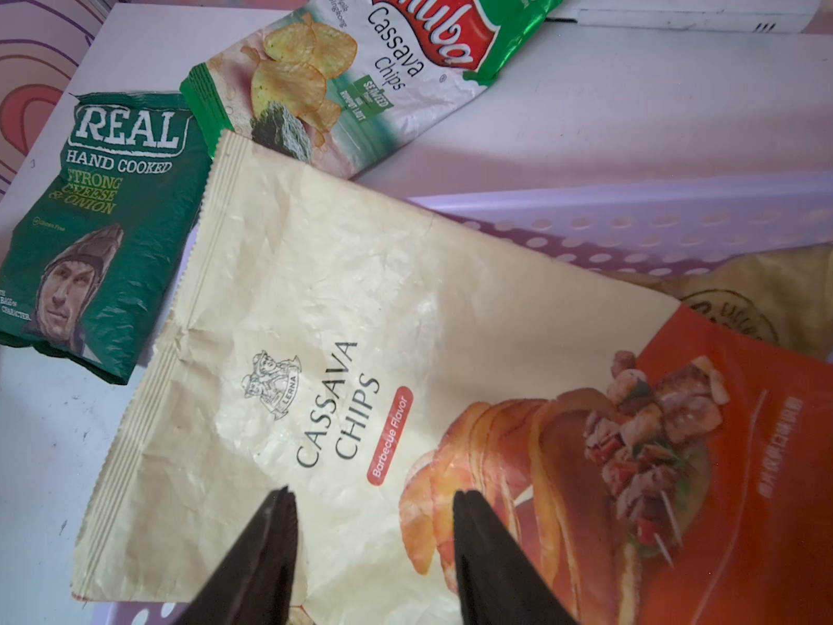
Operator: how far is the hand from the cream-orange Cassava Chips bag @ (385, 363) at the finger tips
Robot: 7 cm
